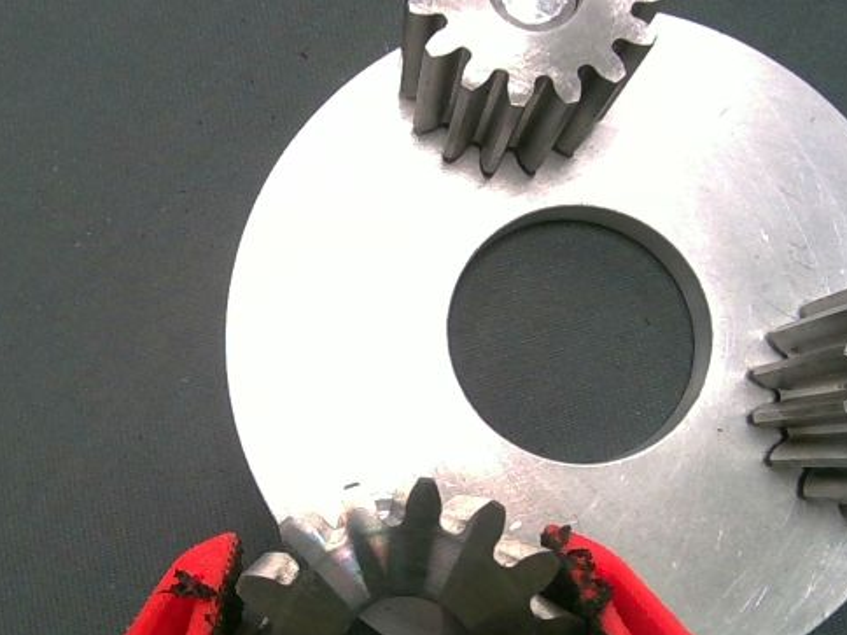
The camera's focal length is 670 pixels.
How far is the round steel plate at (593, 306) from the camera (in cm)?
13.9
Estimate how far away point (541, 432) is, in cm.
13.5
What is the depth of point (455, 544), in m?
0.08
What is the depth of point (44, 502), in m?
0.13
